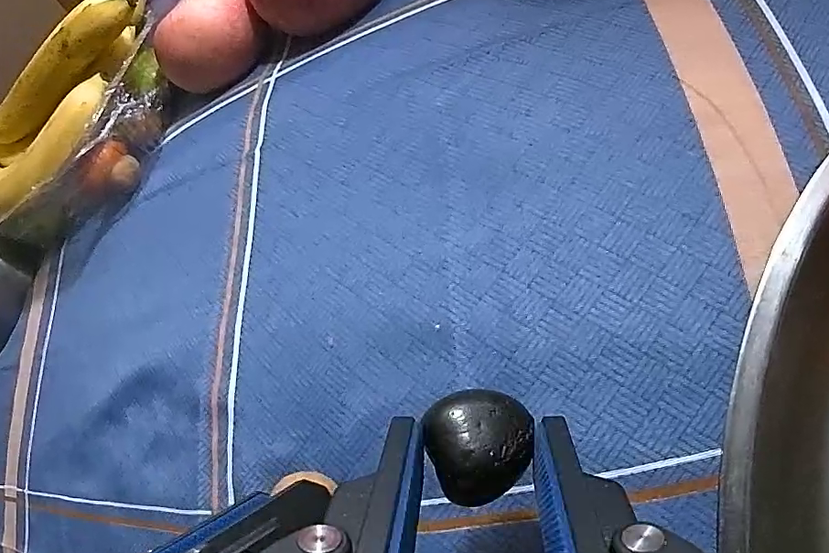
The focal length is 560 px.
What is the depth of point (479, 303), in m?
0.180
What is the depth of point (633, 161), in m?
0.177
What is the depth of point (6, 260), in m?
0.326
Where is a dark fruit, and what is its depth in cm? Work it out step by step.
Pixel: (476, 435)
Endpoints: (459, 392), (504, 492)
Apparent span = √((504 − 459)² + (492 − 392)²) = 110 px
Real span ≈ 2.4 cm
Depth = focal length × real span / apparent span = 560 × 2.4 / 110 = 12.2 cm
